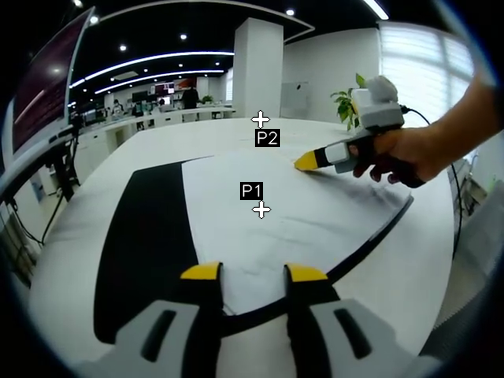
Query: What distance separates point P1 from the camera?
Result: ~18.5 cm
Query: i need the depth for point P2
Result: ~97.6 cm
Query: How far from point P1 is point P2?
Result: ~91.1 cm
